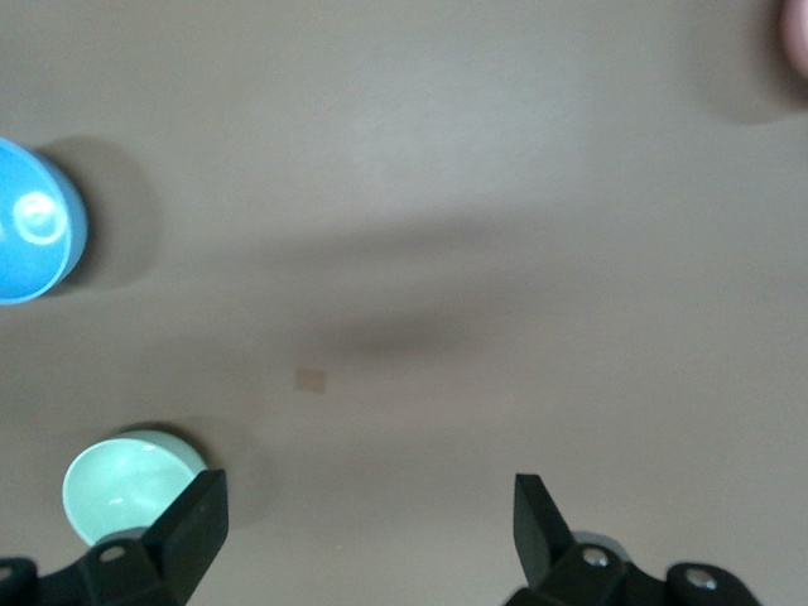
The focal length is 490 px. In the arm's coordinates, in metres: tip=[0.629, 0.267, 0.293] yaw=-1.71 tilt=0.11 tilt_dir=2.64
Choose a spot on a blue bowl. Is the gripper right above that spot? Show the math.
Blue bowl: pixel (43, 215)
Where the gripper would land: (404, 300)
Offset right in the picture ~ -0.321 m
Offset up in the picture ~ 0.082 m
Picture right, in the arm's axes = (cos(yaw), sin(yaw)) = (cos(-1.71), sin(-1.71)) = (-0.139, -0.990)
Picture up, in the arm's axes = (-sin(yaw), cos(yaw)) = (0.990, -0.139)
Move = offset right * picture right + offset up * picture up = -0.321 * (-0.139, -0.990) + 0.082 * (0.990, -0.139) = (0.126, 0.306) m
Goal = tip + move = (0.629, 0.267) + (0.126, 0.306) = (0.755, 0.573) m
Distance to move = sqrt(0.126**2 + 0.306**2) = 0.331 m
Lined up (within 0.02 m)? 0.331 >= 0.02, so no
